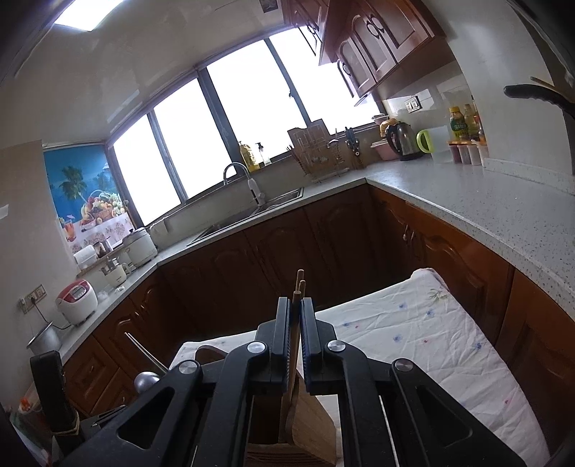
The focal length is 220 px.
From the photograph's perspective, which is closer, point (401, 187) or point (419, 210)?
point (419, 210)

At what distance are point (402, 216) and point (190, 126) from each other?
6.105ft

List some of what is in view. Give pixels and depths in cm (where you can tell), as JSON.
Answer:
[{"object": "holder", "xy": [306, 424], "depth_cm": 13.8}, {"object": "kettle", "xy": [403, 140], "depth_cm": 102.7}, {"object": "spoon", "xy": [146, 382]}, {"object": "grey countertop", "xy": [485, 201]}, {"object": "metal chopsticks", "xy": [144, 350]}]

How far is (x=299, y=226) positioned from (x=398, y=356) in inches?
37.07

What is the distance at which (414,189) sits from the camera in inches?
22.42

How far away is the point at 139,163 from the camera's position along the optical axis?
5.660 ft

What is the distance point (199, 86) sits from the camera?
1476 mm

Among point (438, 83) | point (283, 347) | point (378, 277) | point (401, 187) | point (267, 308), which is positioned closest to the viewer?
point (283, 347)

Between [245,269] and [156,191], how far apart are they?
4.477 feet

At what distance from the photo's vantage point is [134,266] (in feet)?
4.89

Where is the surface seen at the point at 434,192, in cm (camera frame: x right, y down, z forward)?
(38.2, -14.3, 49.1)

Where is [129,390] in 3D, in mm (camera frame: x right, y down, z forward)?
(-846, 756, 720)

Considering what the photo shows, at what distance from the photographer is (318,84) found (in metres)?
1.45

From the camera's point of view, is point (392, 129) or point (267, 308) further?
point (267, 308)

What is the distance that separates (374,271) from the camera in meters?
1.23

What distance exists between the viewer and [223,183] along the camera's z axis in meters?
1.70

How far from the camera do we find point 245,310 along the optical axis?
4.605 ft

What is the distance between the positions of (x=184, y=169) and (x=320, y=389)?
6.926 feet
